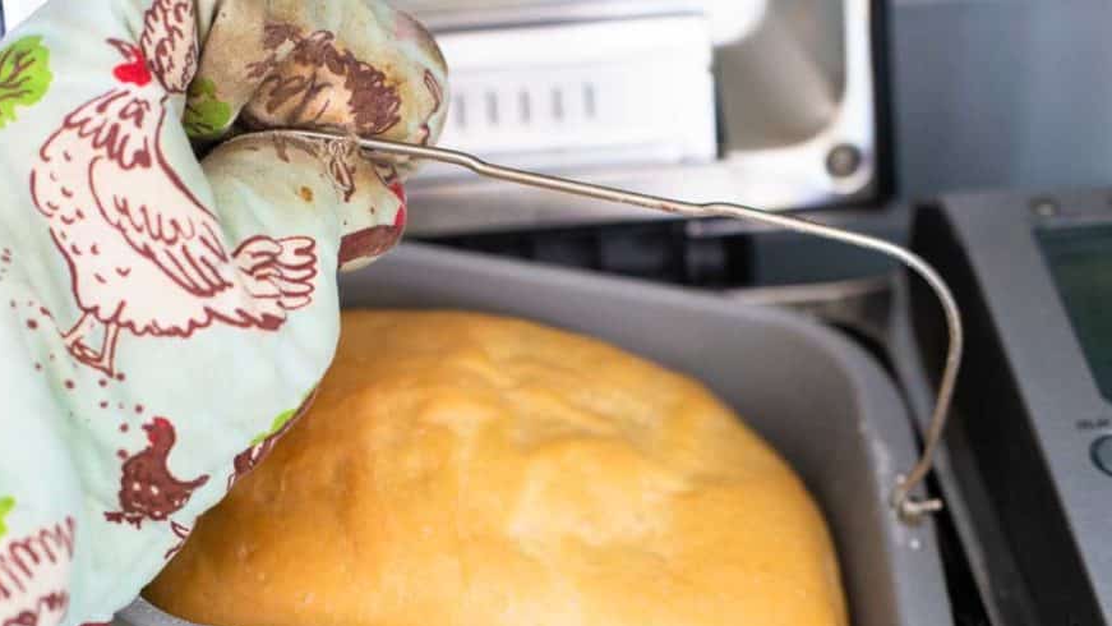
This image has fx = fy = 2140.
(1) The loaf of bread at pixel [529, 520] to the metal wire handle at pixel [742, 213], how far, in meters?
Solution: That's roughly 0.081 m.
